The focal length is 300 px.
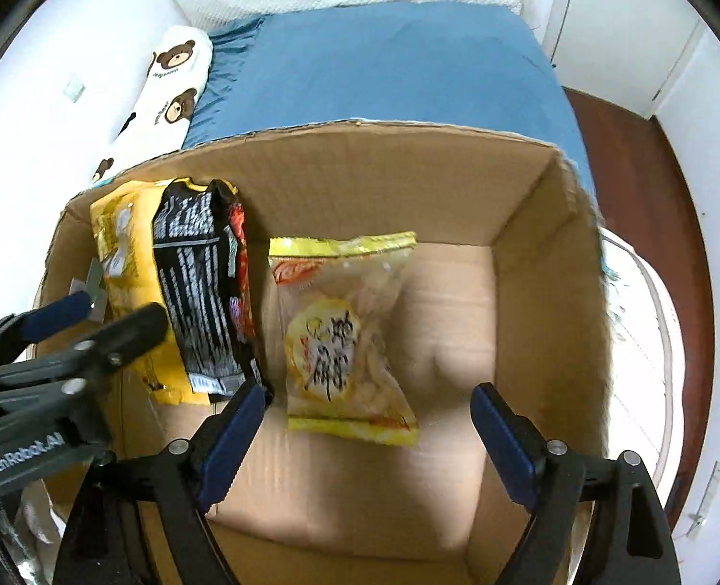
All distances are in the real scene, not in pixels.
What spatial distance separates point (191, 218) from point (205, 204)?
10mm

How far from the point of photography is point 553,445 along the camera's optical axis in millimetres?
64

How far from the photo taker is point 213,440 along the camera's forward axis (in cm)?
6.9

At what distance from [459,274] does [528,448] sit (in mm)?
131

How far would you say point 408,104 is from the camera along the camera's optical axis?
0.264 meters

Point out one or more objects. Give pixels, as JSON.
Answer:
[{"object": "bear-print pillow", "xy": [172, 91]}, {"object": "yellow bag", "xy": [129, 268]}, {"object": "box floor", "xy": [455, 316]}]

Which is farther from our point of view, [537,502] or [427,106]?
[427,106]

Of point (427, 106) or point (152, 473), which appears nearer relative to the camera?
point (152, 473)

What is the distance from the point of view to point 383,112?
0.865ft

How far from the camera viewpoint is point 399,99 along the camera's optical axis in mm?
267

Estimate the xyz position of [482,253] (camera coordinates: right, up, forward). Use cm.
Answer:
(8.3, 2.7, 18.5)

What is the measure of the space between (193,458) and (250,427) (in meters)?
0.031

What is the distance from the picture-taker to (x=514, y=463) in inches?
2.62

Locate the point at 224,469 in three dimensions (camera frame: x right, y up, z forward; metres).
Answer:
(-0.040, -0.051, 0.067)

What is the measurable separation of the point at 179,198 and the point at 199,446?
11.7 cm

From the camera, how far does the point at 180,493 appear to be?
4.7 cm

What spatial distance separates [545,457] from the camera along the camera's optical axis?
60mm
